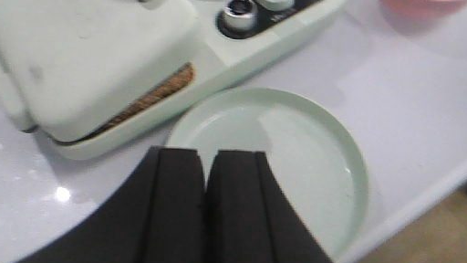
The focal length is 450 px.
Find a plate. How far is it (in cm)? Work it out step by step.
Position in the image: (314, 155)
Edge pixels: (206, 100), (366, 209)
Apparent span = sqrt((366 - 206)**2 + (209 - 100)**2) = 194 px
True span ~ 17.5 cm
Distance from the camera = focal length * true span / apparent span = 450 * 17.5 / 194 = 40.6 cm
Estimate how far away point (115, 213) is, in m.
0.083
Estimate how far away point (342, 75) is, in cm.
48.7
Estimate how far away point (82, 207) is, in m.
0.414
